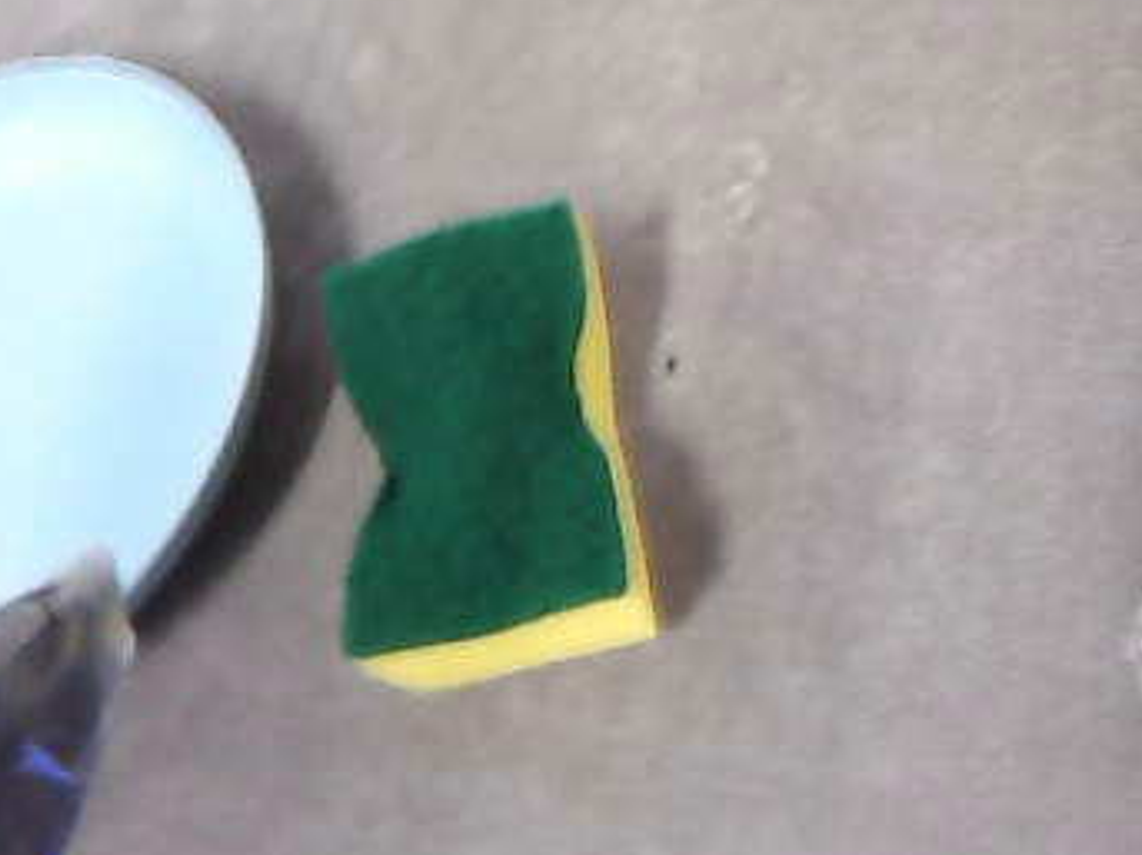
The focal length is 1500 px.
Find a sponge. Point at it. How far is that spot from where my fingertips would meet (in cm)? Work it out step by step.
Where the fingertips would meet: at (644, 604), depth ≈ 13.4 cm
Sponge: at (491, 437), depth ≈ 33.0 cm
Ahead = object depth - fingertip depth = 33.0 - 13.4 = 19.6 cm
Right of the fingertips ≈ -3.4 cm
Down from the fingertips ≈ 0.1 cm
Total distance = sqrt(ahead^2 + right^2 + down^2) = sqrt(19.6^2 + (-3.4)^2 + 0.1^2) = 19.9 cm
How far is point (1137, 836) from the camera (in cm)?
28.2
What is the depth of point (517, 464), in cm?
32.7
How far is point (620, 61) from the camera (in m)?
0.404
